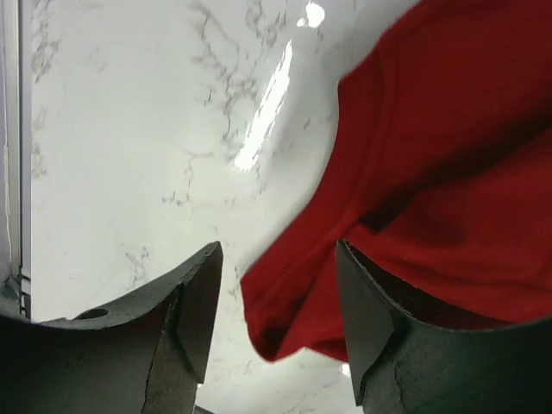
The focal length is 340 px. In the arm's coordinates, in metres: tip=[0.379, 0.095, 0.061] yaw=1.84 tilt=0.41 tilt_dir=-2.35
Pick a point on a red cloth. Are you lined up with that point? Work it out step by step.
Red cloth: pixel (442, 157)
Spot straight below the gripper: (297, 196)
Gap right in the image: about 0.071 m
Gap up in the image: about 0.031 m
Image right, in the arm's axes = (cos(yaw), sin(yaw)) = (cos(1.84), sin(1.84)) = (-0.266, 0.964)
Image up, in the arm's axes = (-sin(yaw), cos(yaw)) = (-0.964, -0.266)
Move = gap right * image right + gap up * image up = 0.071 * (-0.266, 0.964) + 0.031 * (-0.964, -0.266) = (-0.049, 0.060) m
New position = tip + move = (0.379, 0.095) + (-0.049, 0.060) = (0.330, 0.155) m
Length of the move = sqrt((-0.049)^2 + 0.060^2) = 0.077 m
Lined up (within 0.02 m)? 0.077 >= 0.02, so no
